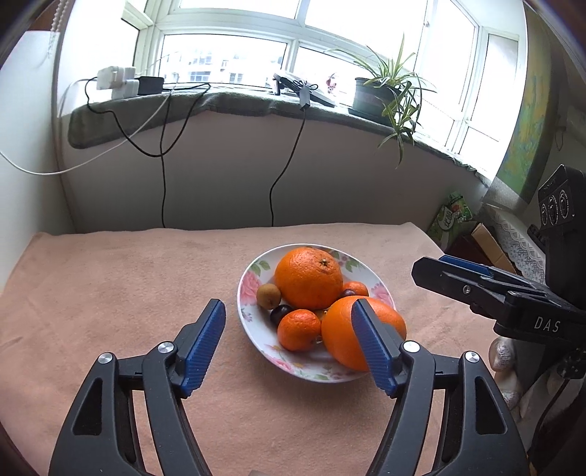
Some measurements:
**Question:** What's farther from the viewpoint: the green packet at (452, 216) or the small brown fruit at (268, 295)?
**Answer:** The green packet.

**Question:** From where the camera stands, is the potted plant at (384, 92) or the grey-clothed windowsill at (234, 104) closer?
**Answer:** The grey-clothed windowsill.

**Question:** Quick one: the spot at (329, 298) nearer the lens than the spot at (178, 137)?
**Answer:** Yes.

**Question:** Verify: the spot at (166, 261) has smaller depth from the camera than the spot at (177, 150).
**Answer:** Yes.

